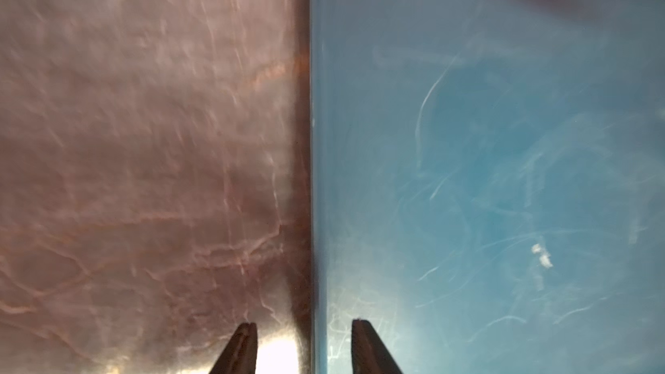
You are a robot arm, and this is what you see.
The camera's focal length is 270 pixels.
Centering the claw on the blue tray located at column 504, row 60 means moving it four inches to the right and three inches up.
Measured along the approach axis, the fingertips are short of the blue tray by four inches.
